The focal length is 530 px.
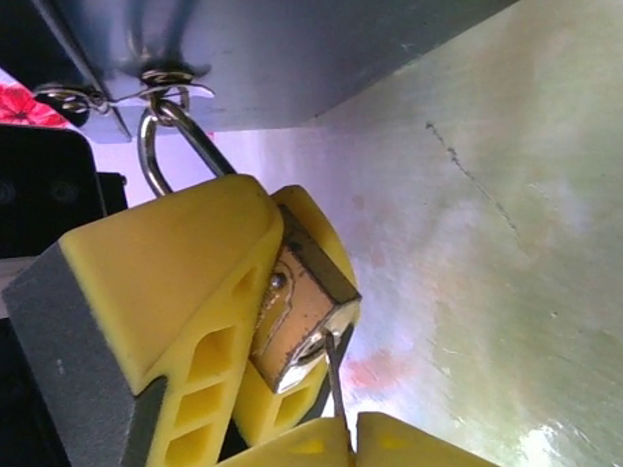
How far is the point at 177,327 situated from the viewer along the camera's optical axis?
90 millimetres

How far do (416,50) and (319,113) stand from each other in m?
0.082

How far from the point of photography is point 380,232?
158mm

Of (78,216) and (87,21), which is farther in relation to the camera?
(78,216)

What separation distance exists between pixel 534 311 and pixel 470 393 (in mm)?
33

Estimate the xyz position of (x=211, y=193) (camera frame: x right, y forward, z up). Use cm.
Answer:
(-1.8, 9.9, 0.7)

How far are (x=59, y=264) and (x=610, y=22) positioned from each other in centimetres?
10.0

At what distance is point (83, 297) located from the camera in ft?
0.317

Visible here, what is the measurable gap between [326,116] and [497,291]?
11.4cm

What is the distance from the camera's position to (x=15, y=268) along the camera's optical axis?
0.155 metres

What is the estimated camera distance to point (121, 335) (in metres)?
0.091

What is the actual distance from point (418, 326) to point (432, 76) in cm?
6.4

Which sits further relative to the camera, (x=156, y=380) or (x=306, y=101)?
(x=306, y=101)

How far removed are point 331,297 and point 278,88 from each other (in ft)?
0.242

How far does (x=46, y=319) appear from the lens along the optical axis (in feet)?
0.352

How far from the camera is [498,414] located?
0.349ft

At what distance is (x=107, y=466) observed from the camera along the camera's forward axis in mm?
97

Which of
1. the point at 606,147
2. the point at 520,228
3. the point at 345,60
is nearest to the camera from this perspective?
the point at 606,147

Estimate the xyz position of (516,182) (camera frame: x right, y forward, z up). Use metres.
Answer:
(0.037, 0.093, 0.009)

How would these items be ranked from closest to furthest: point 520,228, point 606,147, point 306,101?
1. point 606,147
2. point 520,228
3. point 306,101

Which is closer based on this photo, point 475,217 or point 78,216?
point 475,217

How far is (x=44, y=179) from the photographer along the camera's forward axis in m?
0.165

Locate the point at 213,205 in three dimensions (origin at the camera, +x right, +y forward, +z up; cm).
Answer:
(-1.8, 9.8, 0.5)
